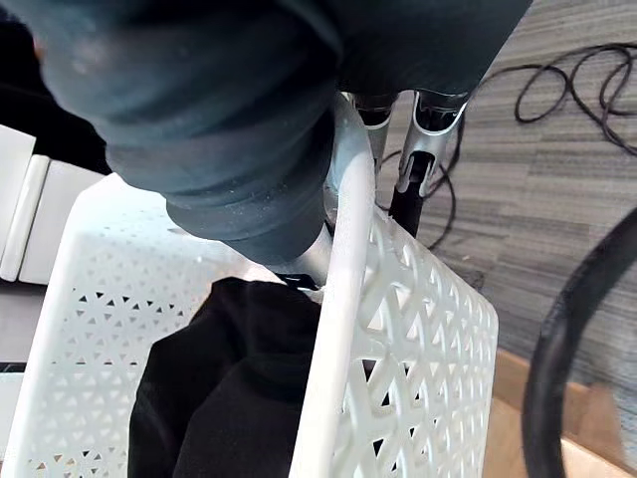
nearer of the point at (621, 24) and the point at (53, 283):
the point at (53, 283)
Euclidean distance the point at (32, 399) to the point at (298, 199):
23.6 centimetres
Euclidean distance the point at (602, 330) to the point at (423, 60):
58.8 centimetres
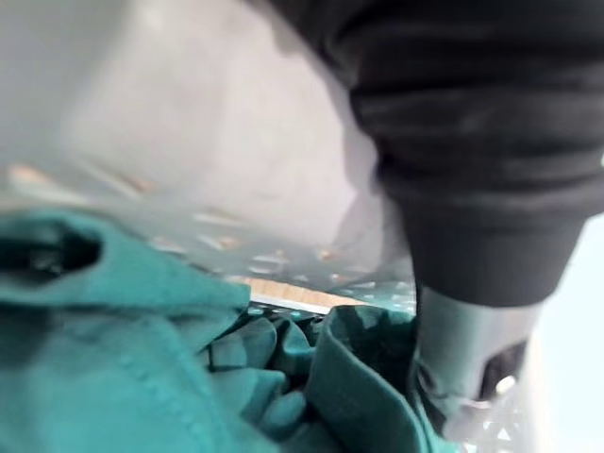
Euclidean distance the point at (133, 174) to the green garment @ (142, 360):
4.6 centimetres
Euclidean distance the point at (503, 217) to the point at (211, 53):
8.1 centimetres
